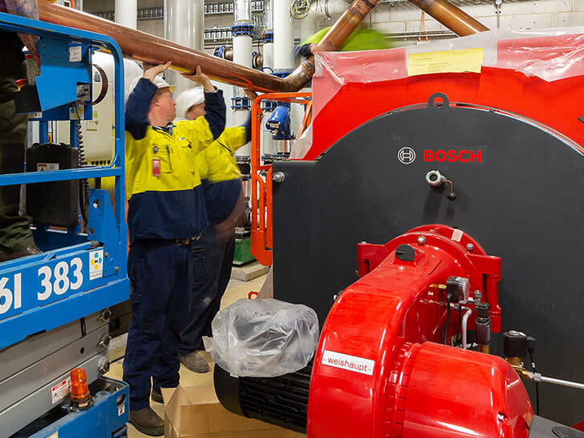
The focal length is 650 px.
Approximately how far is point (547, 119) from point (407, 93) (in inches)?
17.3

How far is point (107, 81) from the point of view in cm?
335

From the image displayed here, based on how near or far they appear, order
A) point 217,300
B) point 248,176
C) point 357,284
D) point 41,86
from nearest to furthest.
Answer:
point 357,284 → point 41,86 → point 217,300 → point 248,176

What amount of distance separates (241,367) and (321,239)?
2.83ft

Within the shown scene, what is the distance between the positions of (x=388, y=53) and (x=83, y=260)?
1307mm

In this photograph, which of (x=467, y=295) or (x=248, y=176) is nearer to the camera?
(x=467, y=295)

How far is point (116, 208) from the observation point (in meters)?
2.37

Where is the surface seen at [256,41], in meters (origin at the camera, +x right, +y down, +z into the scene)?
(-0.47, -2.09, 7.73)

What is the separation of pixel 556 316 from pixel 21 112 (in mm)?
1901

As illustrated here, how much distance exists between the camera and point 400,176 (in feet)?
7.61

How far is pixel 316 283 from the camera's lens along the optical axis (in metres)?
2.44

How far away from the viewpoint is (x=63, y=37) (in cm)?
207

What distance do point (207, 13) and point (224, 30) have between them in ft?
2.28

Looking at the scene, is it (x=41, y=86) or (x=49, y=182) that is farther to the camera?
(x=49, y=182)

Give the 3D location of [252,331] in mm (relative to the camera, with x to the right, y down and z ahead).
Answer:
(-110, 279, 1661)

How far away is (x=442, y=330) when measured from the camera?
75.7 inches

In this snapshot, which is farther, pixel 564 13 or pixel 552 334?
pixel 564 13

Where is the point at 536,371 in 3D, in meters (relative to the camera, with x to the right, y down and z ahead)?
(0.69, 0.45, 2.21)

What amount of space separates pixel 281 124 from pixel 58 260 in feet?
17.7

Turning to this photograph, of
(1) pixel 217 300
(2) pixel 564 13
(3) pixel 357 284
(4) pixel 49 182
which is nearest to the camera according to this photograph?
(3) pixel 357 284

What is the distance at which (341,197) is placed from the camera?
2.37 m

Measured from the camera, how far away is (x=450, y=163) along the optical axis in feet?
7.48

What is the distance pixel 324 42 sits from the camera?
642 cm
